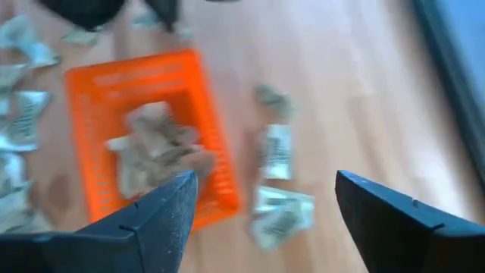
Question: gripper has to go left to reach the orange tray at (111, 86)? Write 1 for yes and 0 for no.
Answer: 1

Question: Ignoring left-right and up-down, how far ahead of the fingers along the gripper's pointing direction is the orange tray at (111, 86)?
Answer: about 13.9 cm

